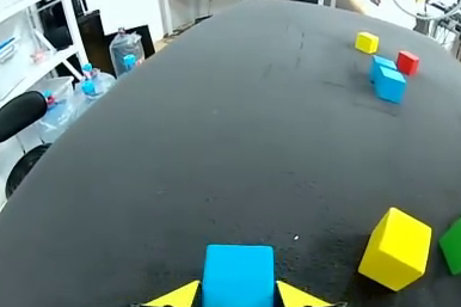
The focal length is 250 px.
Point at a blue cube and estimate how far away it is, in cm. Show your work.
Position in the image: (238, 280)
Edges: (202, 283), (274, 283)
Apparent span = 274 - 202 = 72 px
Actual span ≈ 3.1 cm
Depth = focal length × actual span / apparent span = 250 × 3.1 / 72 = 10.8 cm
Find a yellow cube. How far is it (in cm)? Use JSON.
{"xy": [394, 261], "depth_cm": 10.4}
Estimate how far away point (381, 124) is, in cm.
21.5
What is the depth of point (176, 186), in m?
0.171
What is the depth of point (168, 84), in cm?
26.6
